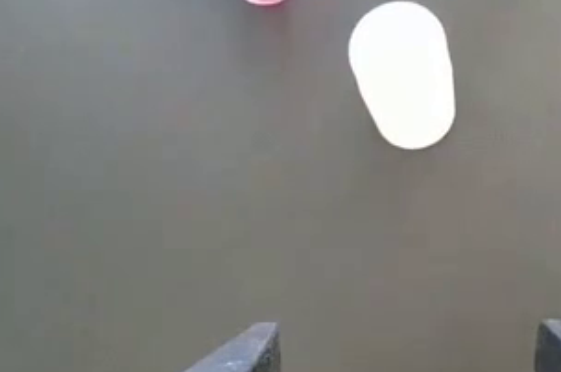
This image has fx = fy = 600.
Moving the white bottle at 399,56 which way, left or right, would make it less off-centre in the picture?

left

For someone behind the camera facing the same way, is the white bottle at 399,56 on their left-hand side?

no

